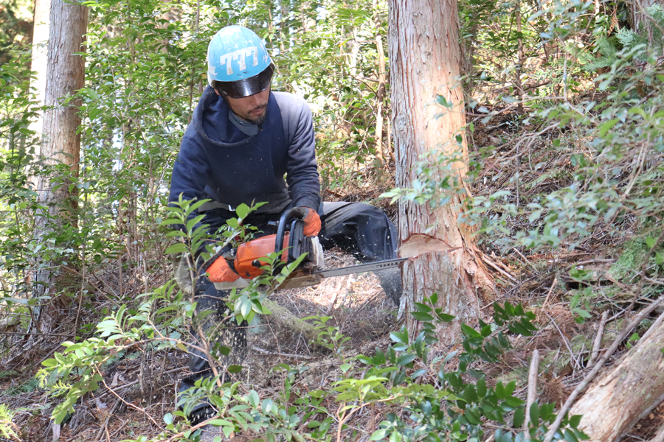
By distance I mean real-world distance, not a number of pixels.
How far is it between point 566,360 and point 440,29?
2.22m

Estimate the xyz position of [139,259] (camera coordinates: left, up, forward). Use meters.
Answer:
(2.00, -0.40, 5.09)

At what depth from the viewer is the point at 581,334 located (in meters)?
2.61

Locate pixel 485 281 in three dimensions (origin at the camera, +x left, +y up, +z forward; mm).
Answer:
(-1005, -400, 3221)

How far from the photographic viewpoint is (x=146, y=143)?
4.69 meters

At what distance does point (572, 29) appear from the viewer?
230 cm

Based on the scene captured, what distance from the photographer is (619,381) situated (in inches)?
80.7

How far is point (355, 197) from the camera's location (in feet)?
20.7

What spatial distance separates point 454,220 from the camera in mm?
3166

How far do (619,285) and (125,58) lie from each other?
5003mm

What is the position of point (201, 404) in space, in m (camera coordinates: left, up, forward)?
(0.92, -1.30, 3.47)

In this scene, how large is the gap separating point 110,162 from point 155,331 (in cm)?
306

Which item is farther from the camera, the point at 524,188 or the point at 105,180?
the point at 105,180

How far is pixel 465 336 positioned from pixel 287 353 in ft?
7.46

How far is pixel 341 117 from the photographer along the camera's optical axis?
6.67 m

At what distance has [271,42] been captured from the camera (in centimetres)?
680

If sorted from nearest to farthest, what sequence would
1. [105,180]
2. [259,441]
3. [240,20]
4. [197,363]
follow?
[259,441]
[197,363]
[105,180]
[240,20]

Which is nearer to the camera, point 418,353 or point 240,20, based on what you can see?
point 418,353

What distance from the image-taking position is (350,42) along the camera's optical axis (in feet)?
22.2

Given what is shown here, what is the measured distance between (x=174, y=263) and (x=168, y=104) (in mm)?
2255

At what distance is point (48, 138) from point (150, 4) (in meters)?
2.39

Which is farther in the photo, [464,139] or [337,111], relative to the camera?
[337,111]

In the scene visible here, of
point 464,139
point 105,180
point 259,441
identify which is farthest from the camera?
point 105,180
